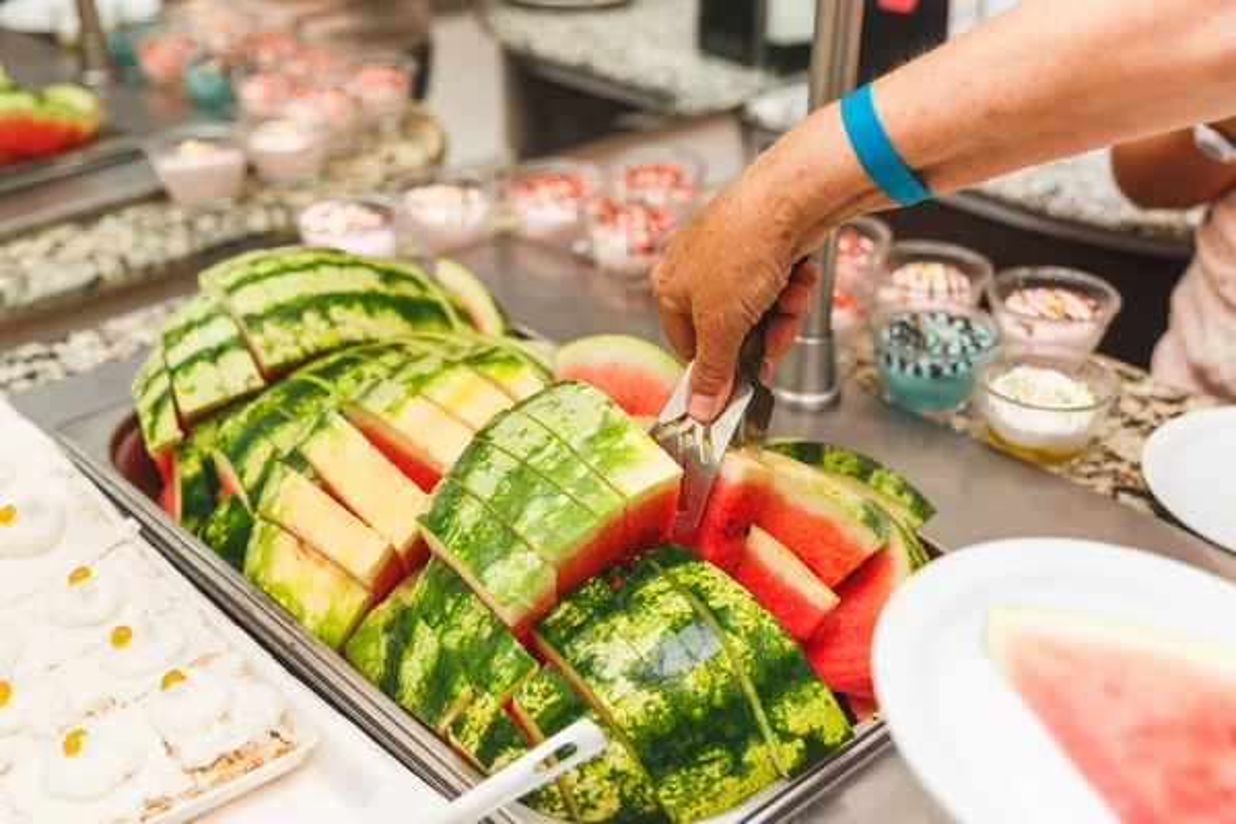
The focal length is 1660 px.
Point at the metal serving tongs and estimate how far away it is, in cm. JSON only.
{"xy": [719, 431], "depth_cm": 94.5}
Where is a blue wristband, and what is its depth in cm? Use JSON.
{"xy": [878, 149], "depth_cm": 82.9}
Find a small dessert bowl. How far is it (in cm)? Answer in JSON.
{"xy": [1045, 400], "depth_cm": 112.8}
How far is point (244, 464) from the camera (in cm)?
103.4
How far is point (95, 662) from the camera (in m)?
0.925
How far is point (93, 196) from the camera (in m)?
1.568
